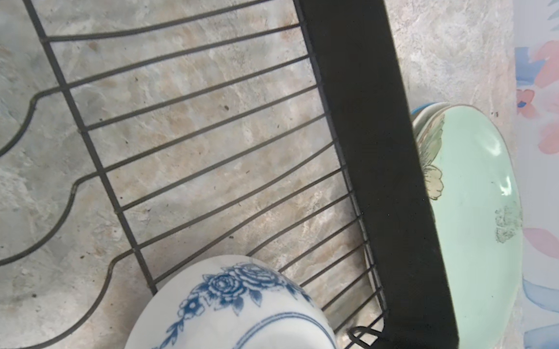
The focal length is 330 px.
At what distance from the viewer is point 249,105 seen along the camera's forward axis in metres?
0.218

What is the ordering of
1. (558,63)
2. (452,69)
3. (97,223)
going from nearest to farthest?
(97,223) < (452,69) < (558,63)

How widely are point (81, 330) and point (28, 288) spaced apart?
0.031 meters

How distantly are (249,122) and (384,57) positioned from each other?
3.26 inches

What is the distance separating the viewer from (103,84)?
0.523ft

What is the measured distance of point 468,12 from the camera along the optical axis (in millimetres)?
427

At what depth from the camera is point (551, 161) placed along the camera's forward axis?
20.26 inches

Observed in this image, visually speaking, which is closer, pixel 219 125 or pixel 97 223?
pixel 97 223

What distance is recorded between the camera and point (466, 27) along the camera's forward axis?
42.2 cm

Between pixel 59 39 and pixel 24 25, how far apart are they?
15 mm

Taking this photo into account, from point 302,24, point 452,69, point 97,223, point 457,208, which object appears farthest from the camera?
point 452,69

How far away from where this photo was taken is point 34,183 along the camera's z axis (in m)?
0.132

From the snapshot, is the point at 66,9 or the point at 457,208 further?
the point at 457,208

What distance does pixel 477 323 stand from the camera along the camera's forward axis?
322 millimetres

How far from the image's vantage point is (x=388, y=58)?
210 mm

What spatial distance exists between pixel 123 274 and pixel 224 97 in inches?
4.54

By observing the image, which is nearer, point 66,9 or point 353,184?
point 66,9

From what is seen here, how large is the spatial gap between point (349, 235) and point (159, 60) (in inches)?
7.19

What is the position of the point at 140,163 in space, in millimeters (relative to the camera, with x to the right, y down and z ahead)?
(-75, -5, 166)

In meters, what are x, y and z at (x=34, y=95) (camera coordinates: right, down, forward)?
(-0.114, -0.035, 0.138)

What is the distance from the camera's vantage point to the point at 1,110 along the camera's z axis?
12.8 cm

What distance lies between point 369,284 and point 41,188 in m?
0.247

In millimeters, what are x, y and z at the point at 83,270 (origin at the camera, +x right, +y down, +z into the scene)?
(-96, 44, 140)
